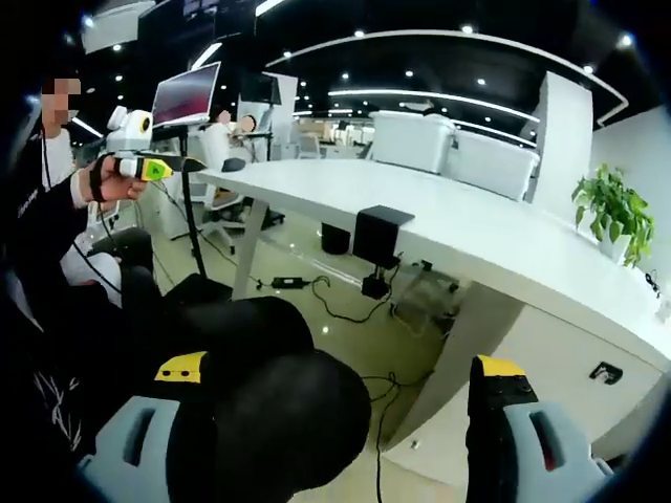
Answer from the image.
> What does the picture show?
A wide-angle view of an office with a long white desk, white bins and a potted plant on it, cables on the floor, and a person at the left holding a gripper-like device.
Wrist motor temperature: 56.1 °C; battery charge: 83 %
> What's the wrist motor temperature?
56.1 °C
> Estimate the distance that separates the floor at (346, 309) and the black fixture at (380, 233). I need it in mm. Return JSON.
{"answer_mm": 995}
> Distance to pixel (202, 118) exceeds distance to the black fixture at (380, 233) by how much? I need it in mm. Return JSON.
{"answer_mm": 313}
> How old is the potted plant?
The photo can't show the plant's age.
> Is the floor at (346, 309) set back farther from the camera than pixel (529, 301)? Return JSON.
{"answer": true}
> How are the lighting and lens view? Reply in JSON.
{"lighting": "bright artificial ceiling lights", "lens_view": "wide-angle with curved distortion and dark corners"}
